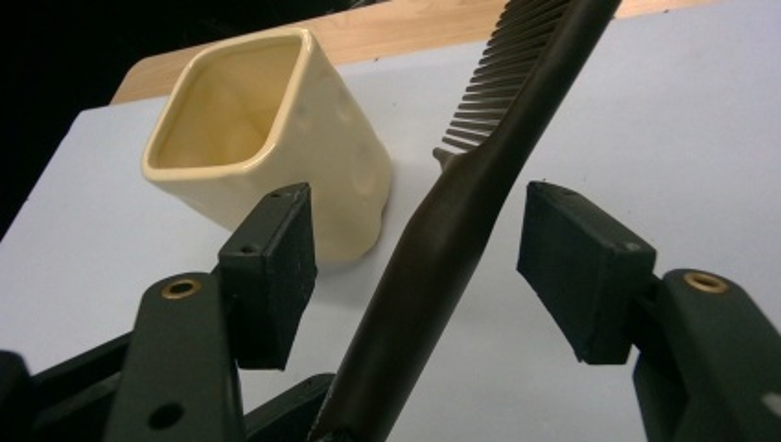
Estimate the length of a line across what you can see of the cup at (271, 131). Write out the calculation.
Real size ≈ 12.7 cm
Edges: (175, 86), (389, 186)
Size in pixels = √((389 - 175)² + (186 - 86)²) = 236 px
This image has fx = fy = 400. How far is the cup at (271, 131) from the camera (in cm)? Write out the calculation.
Depth = focal length × real size / size in pixels = 400 × 12.7 / 236 = 21.5 cm
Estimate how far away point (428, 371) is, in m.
0.208
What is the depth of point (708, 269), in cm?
18.1
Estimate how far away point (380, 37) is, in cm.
36.8
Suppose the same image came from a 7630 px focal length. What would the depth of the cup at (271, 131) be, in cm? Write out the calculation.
Depth = focal length × real size / size in pixels = 7630 × 12.7 / 236 = 410.6 cm
